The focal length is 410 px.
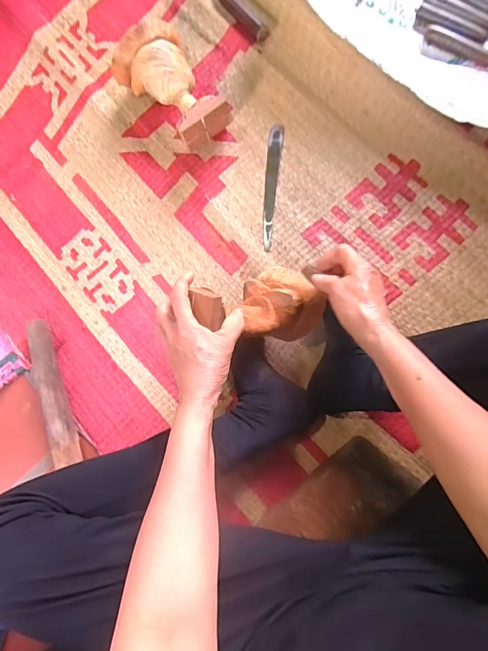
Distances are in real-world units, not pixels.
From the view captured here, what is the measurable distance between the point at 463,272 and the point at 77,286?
58.8 centimetres

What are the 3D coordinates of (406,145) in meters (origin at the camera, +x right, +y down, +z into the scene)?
(0.237, -0.262, 0.594)

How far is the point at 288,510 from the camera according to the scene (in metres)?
0.547

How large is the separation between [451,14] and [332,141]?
0.231 metres

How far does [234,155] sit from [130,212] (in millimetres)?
189

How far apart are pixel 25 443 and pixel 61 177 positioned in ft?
1.468

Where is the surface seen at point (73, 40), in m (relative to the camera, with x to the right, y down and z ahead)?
(-0.283, -0.473, 0.676)

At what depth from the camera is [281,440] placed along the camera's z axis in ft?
1.987

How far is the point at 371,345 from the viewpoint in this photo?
0.418 metres

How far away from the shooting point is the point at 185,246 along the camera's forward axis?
64.8 cm

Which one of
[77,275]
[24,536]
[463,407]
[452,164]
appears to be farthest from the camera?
[77,275]

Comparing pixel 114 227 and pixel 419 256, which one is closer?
pixel 419 256

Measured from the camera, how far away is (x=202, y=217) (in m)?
0.643

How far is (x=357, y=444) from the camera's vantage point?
0.563 m

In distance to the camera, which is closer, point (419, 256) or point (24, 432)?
point (419, 256)

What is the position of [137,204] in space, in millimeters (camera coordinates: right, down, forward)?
(-173, -195, 660)

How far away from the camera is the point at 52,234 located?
0.673m

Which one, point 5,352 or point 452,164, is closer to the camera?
point 452,164

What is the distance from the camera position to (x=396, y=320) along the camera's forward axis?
1.930 ft

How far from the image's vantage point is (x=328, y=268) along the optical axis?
502mm

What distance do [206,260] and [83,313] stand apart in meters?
0.220

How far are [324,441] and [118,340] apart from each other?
359 mm

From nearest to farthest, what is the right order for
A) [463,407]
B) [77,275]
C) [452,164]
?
[463,407]
[452,164]
[77,275]
